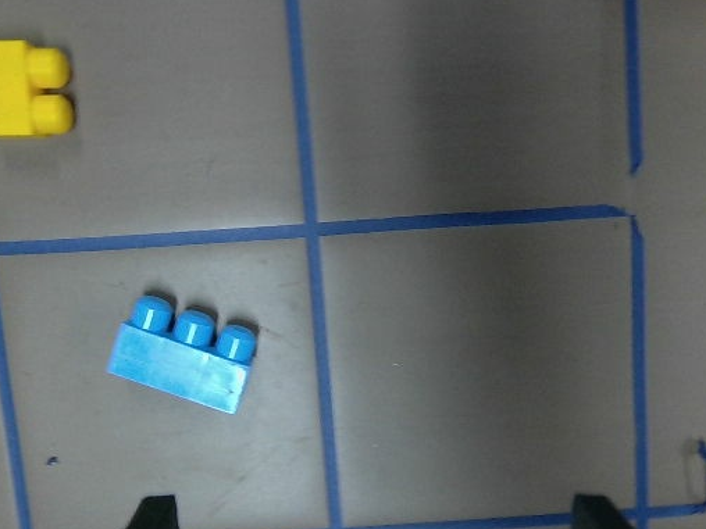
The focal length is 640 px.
**Question:** Please check if the block @ (168, 360)'s width goes beyond 11cm.
**Answer:** no

**Question:** I'm curious how long the block @ (168, 360) is. (Unit: cm) A rough figure will do.
**Answer:** 10

